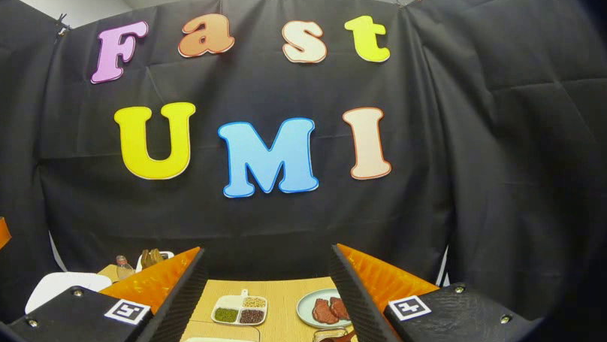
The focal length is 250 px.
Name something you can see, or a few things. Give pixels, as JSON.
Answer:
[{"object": "rice cooker", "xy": [58, 288]}]

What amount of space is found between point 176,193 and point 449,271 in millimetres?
1230

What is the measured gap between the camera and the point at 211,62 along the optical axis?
0.83 m

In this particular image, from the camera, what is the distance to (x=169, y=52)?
787 millimetres

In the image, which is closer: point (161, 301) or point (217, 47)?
point (161, 301)

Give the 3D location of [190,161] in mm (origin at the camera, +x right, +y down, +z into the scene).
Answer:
(-412, -35, 825)

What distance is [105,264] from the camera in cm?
71.9

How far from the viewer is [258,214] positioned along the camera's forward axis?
2.877 ft

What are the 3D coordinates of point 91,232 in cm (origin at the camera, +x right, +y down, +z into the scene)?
(-86.6, 33.1, 70.0)

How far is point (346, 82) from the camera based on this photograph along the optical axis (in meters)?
0.94

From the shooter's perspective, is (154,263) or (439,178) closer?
(154,263)

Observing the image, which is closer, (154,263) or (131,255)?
(154,263)

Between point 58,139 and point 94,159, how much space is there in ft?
0.73

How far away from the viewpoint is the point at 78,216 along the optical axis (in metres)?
0.67

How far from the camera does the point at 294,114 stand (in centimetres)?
89.6

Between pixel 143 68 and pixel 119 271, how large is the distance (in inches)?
34.86

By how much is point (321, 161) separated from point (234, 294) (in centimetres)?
62.5

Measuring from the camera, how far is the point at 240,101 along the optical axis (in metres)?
0.85
